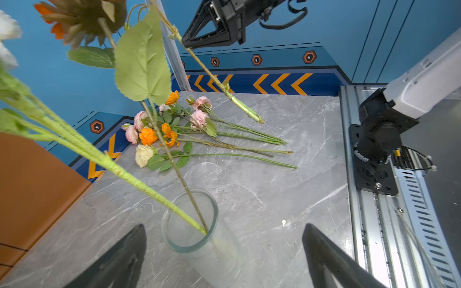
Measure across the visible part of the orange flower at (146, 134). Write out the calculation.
Real size ≈ 5.9 cm
Endpoints: (142, 129), (152, 143)
Size in the image = √((152 - 142)² + (143 - 129)²) = 17 px
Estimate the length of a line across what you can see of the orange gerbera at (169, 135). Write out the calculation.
Real size ≈ 7.5 cm
Endpoints: (166, 123), (173, 145)
Size in the image = √((173 - 166)² + (145 - 123)²) = 23 px
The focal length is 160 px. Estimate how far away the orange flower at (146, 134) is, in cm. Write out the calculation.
Depth = focal length · real size / size in the image = 160 · 5.9 / 17 = 55.5 cm
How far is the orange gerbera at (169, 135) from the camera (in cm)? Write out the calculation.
Depth = focal length · real size / size in the image = 160 · 7.5 / 23 = 52.2 cm
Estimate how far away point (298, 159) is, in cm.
44.0
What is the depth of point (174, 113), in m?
0.641
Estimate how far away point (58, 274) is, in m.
0.366
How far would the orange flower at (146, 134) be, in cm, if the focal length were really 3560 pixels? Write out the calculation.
Depth = focal length · real size / size in the image = 3560 · 5.9 / 17 = 1235.5 cm
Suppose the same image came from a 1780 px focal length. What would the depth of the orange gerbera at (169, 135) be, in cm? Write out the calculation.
Depth = focal length · real size / size in the image = 1780 · 7.5 / 23 = 580.4 cm
